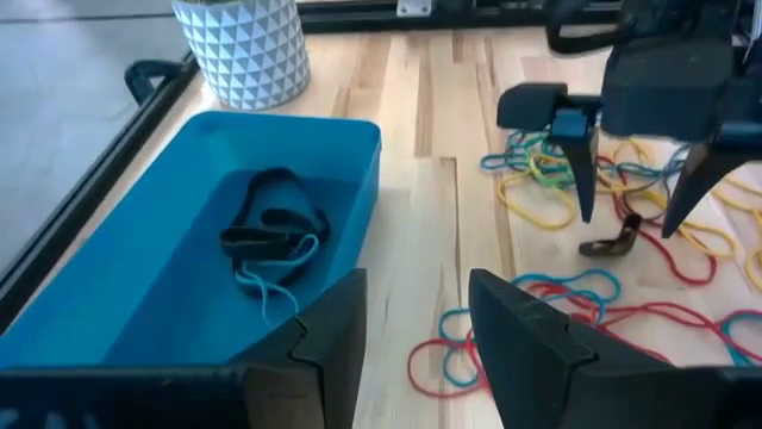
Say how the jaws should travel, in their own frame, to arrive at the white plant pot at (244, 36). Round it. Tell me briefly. Move 16cm to the left, 10cm up and 35cm forward.
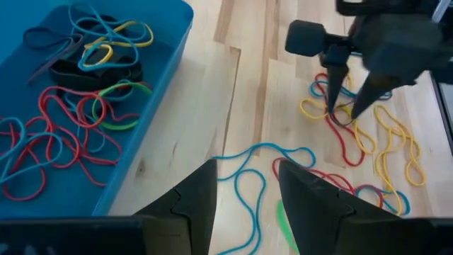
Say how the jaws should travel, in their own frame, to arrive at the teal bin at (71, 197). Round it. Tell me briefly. Move 16cm to the left, 8cm down and 8cm forward.
